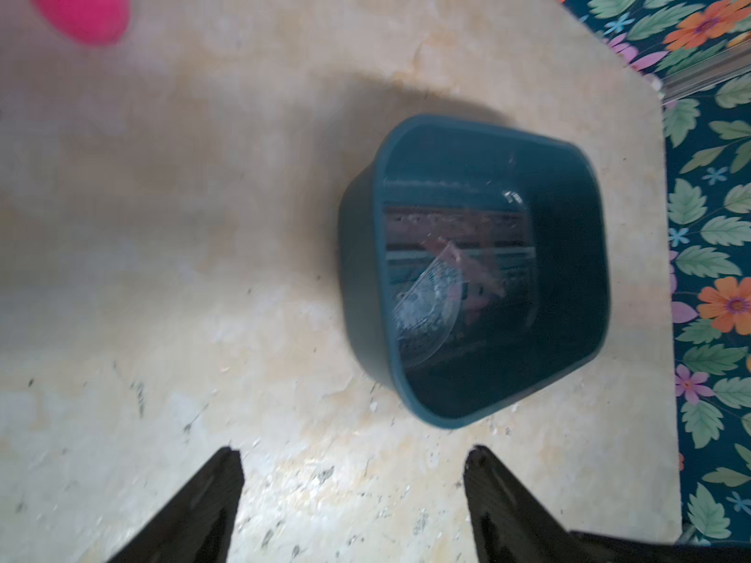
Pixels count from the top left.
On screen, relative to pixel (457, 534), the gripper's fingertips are higher.
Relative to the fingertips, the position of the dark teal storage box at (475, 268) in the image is higher.
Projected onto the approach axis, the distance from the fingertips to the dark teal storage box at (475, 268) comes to 0.188 meters.
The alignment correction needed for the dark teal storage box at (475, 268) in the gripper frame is 0.102 meters to the right and 0.026 meters down.
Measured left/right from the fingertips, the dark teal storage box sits 0.102 meters to the right.
